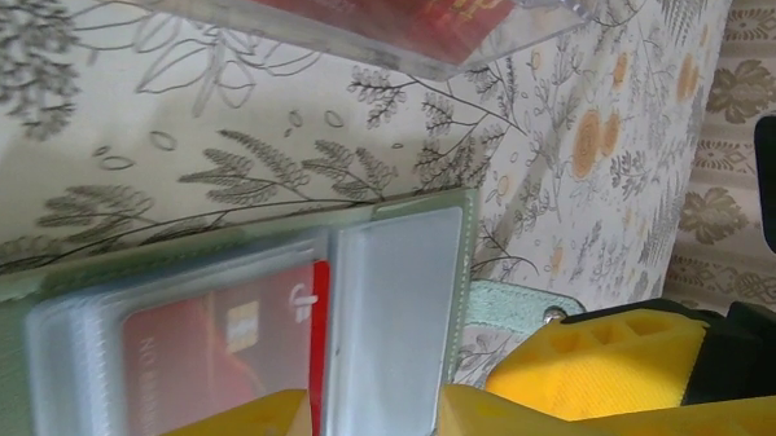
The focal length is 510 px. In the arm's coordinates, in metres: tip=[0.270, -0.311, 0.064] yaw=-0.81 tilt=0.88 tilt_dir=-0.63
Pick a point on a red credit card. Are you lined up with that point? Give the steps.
Red credit card: at (204, 355)
Spot straight below the gripper: (258, 349)
Offset right in the picture ≈ -0.014 m
Offset up in the picture ≈ 0.006 m
Picture right, in the arm's axes = (cos(yaw), sin(yaw)) = (cos(-0.81), sin(-0.81)) = (0.689, -0.724)
Picture up, in the arm's axes = (-sin(yaw), cos(yaw)) = (0.724, 0.689)
Move = offset right × picture right + offset up × picture up = -0.014 × (0.689, -0.724) + 0.006 × (0.724, 0.689) = (-0.005, 0.014) m
New position = tip + move = (0.270, -0.311) + (-0.005, 0.014) = (0.265, -0.297) m
Length of the move = √((-0.005)² + 0.014²) = 0.015 m
Lined up (within 0.02 m)? 0.015 < 0.02, so yes
